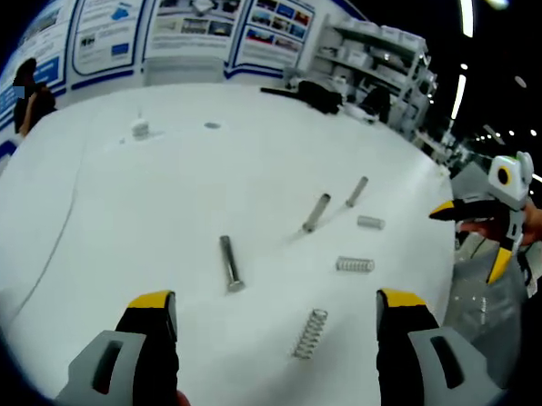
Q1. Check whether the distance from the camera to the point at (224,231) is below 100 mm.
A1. no

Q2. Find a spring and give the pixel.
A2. (311,333)

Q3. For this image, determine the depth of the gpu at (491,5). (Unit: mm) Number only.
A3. gpu not found

